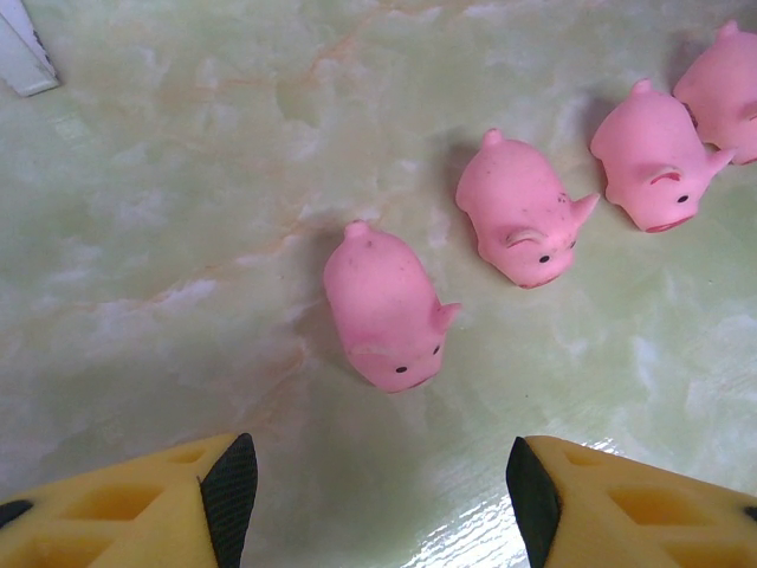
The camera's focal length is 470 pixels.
End to end, the pink pig at (390, 316) spans about 0.045 m.
The estimated depth of the pink pig at (390, 316) from the camera is 0.124 m.
The breadth of the pink pig at (390, 316) is about 0.030 m.
